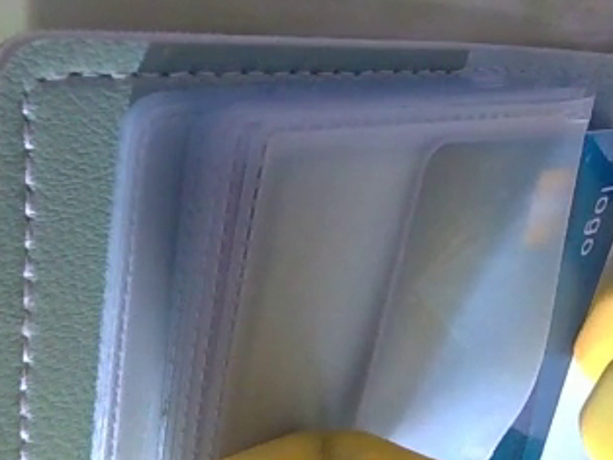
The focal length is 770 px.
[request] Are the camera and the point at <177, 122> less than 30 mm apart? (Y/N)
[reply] N
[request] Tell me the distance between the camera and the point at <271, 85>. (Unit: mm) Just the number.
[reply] 76
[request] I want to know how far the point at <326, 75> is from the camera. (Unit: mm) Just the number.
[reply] 82
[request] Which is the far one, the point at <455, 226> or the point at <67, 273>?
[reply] point at <455, 226>
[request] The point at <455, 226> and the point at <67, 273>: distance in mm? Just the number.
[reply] 45
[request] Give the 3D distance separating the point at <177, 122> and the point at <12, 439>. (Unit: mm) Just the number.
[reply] 35
